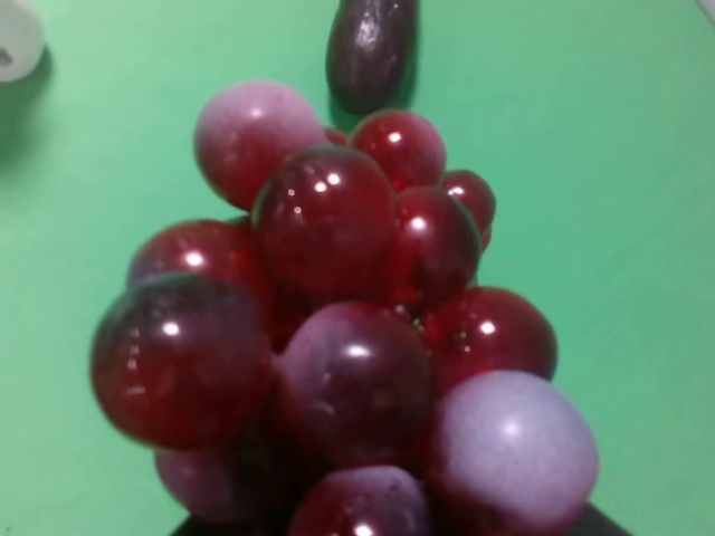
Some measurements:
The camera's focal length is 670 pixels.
Question: Is the spot at <320, 48> less than 60 cm from the camera?
Answer: Yes

Question: From the spot at <673, 388>, how far is the spot at <469, 75>? Use centimeters. Roughly is fine.
Answer: Around 19 cm.

Question: What's the range from the camera to the spot at <124, 163>? Use centimeters. Roughly is fine.
Answer: Its depth is about 33 cm.

Question: For this image, determine the depth of the spot at <469, 75>. Use centimeters. Roughly is fine.
Answer: 37 cm or so.

